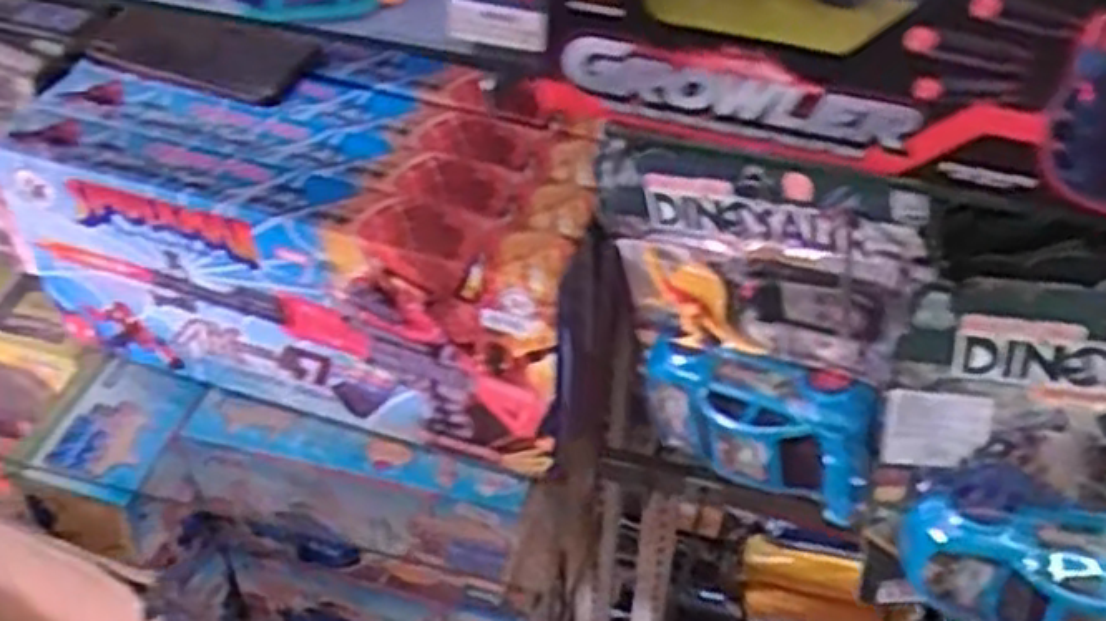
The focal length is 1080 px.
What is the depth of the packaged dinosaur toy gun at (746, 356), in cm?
61.6
